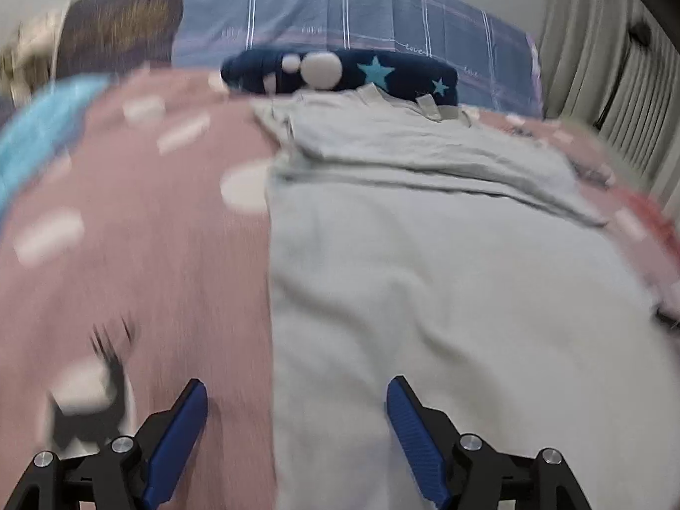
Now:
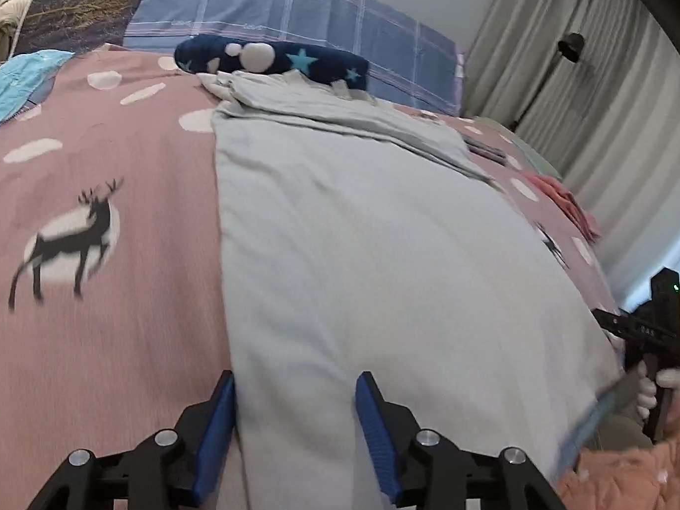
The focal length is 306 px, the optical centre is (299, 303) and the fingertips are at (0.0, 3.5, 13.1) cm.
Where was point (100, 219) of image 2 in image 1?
[118, 399]
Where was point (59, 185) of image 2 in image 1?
[71, 311]
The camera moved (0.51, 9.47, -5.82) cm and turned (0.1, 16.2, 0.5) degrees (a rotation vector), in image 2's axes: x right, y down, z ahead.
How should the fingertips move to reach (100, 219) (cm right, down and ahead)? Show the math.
Same point in image 1: (118, 399)
Lens distortion: too large to triangulate
Depth ~ 15.1 cm
Right of the camera ~ -12.0 cm
Down from the camera ~ -5.1 cm
From the fingertips = (right, down, depth) - fingertips = (-12.0, -5.1, 15.1) - (0.0, 3.5, 13.1) = (-12.0, -8.6, 2.0) cm
Between the fingers? no
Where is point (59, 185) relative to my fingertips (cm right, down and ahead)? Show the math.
Same point in image 1: (71, 311)
Lens distortion: too large to triangulate
Depth ~ 16.2 cm
Right of the camera ~ -17.9 cm
Down from the camera ~ -8.8 cm
From the fingertips = (right, down, depth) - fingertips = (-17.9, -8.8, 16.2) - (0.0, 3.5, 13.1) = (-17.9, -12.3, 3.1) cm
Between the fingers? no
